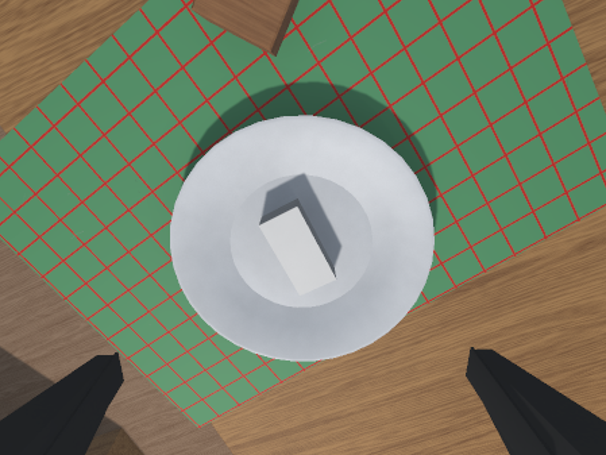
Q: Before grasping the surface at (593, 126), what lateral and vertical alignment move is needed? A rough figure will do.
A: 22cm right, 5cm up.
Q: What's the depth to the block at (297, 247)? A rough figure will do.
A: 31cm.
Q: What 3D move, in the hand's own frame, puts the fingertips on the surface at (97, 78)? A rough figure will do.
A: 14cm left, 8cm up, 22cm forward.
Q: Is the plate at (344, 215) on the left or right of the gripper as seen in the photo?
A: Right.
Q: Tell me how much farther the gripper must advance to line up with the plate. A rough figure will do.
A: 22cm.
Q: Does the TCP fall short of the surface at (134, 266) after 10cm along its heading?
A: Yes.
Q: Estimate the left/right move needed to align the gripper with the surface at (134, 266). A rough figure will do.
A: 14cm left.
